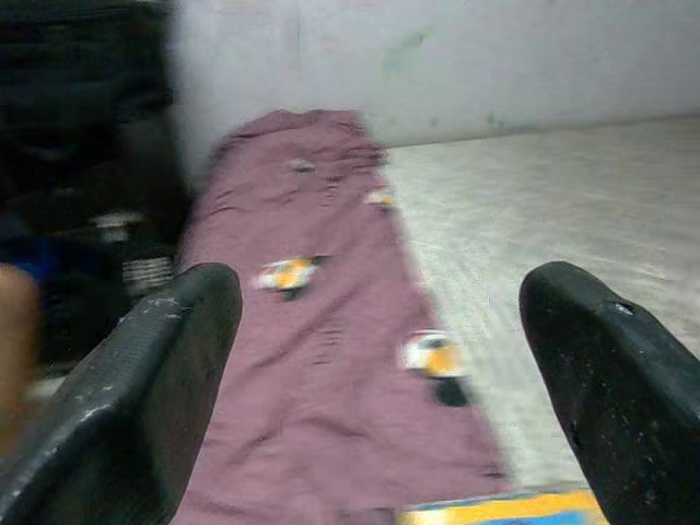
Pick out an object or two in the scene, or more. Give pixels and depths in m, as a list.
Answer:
- blanket (327, 361): 0.578 m

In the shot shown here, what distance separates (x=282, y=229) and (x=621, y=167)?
2.787 ft

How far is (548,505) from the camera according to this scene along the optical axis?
0.392m

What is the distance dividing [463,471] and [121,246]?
37.29 inches

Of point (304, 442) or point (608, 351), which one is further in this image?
point (304, 442)

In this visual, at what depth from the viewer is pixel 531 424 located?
0.497 m

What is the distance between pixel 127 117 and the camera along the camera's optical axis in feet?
2.972

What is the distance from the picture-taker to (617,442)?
6.8cm

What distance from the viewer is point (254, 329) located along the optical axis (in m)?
0.654

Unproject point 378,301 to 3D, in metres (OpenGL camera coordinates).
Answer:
(0.040, -0.059, -0.674)

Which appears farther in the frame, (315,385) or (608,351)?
(315,385)

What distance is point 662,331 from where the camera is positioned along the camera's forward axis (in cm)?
6.7

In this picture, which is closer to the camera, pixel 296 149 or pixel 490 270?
pixel 490 270

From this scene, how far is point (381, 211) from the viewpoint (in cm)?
92.2

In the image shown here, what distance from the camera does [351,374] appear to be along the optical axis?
551mm

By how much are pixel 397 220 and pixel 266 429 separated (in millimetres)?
535

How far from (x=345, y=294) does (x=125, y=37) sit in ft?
2.205

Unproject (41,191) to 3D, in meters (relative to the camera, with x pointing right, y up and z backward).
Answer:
(-0.681, 0.154, -0.970)
